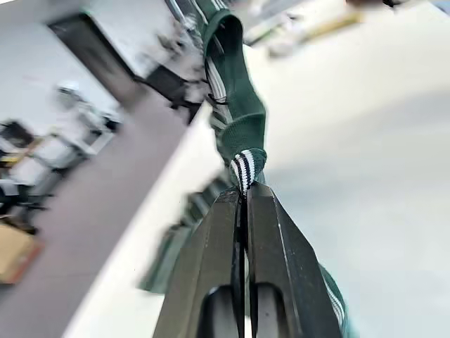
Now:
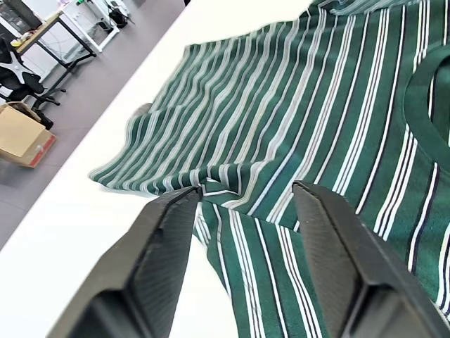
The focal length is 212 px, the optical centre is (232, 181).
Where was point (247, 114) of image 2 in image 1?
hidden
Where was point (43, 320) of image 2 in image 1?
out of view
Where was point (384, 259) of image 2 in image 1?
on the gripper
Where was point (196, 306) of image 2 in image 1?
out of view
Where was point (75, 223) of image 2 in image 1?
out of view
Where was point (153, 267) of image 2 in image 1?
on the gripper
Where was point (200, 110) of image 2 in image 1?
hidden
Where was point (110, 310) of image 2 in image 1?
on the gripper
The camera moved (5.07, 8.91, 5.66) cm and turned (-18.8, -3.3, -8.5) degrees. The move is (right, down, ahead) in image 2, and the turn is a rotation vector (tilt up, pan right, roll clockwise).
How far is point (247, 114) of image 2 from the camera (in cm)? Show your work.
Match in image 1: hidden, so can't triangulate
Estimated depth ≈ 28.3 cm
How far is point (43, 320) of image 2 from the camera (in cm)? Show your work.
Match in image 1: out of view, so can't triangulate
Estimated depth ≈ 25.0 cm
